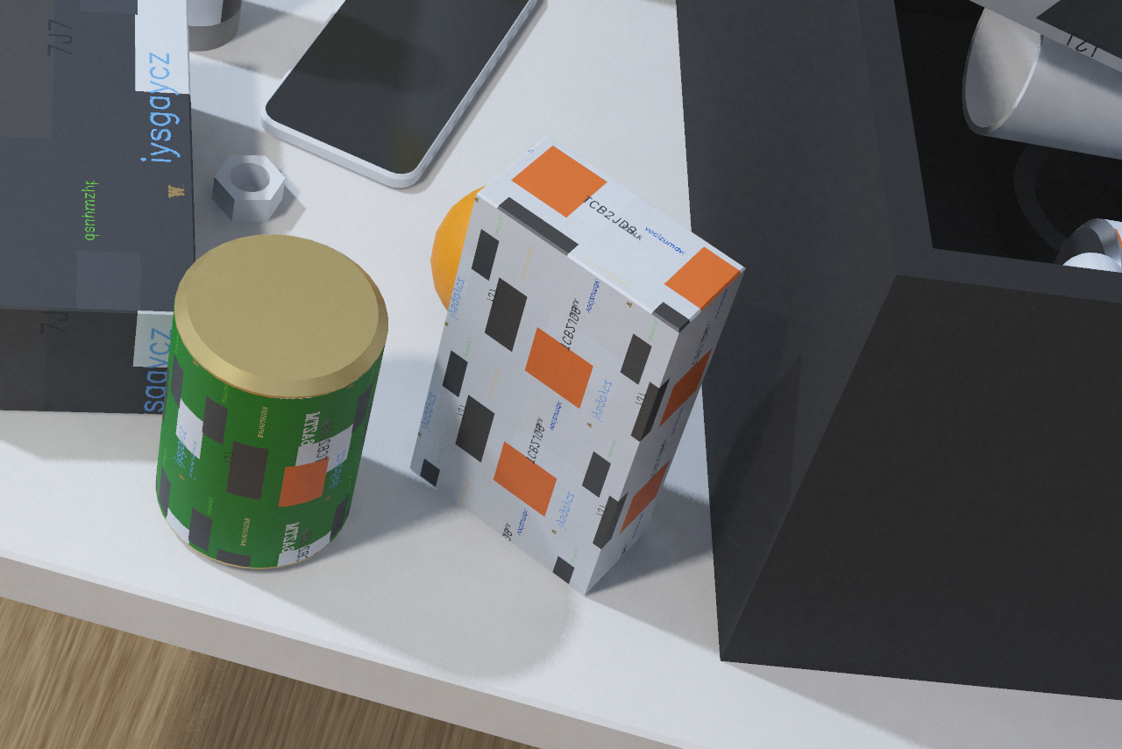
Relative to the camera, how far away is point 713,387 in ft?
3.09

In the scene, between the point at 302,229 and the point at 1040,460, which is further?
the point at 302,229

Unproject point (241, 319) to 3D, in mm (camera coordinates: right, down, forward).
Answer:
(-109, -19, 794)

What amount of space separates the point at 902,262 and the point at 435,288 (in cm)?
27.5

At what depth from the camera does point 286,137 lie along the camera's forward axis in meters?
1.00

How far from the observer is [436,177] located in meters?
1.01

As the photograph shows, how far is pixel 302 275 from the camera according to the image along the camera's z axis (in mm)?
812

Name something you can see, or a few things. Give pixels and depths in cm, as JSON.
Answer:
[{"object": "box", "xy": [570, 360], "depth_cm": 81.0}]

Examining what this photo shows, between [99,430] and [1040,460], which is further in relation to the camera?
[99,430]

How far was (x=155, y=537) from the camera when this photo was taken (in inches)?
34.01

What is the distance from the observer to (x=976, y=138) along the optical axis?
3.584 ft

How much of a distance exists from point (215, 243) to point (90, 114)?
0.267 feet

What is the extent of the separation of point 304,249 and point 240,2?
24.7 cm

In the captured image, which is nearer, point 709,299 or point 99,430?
point 709,299

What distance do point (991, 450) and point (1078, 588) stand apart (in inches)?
3.64

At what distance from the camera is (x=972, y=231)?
1.05m

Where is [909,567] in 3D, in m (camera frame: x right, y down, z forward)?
(0.125, 0.069, 0.832)

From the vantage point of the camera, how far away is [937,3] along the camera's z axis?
113.7cm
